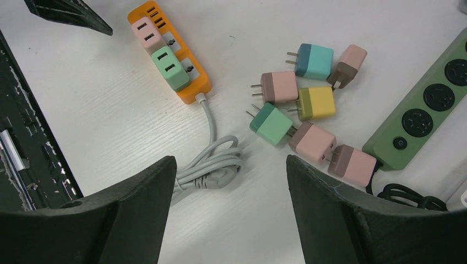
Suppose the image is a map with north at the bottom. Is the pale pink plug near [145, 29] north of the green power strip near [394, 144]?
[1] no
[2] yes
1
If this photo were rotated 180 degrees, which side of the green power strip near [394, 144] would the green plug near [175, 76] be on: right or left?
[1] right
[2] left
1
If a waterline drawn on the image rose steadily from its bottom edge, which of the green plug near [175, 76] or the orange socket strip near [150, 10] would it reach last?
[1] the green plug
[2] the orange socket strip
2
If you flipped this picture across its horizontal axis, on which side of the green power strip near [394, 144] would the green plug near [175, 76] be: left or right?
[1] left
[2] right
1
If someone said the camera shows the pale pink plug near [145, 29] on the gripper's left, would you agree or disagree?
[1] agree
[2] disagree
1
